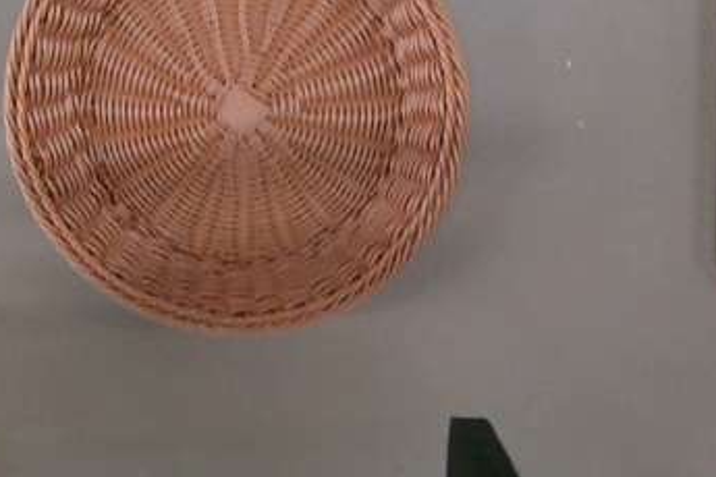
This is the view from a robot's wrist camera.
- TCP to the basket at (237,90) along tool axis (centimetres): 39.8
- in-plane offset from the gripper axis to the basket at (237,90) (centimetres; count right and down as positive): -1.3, -4.3
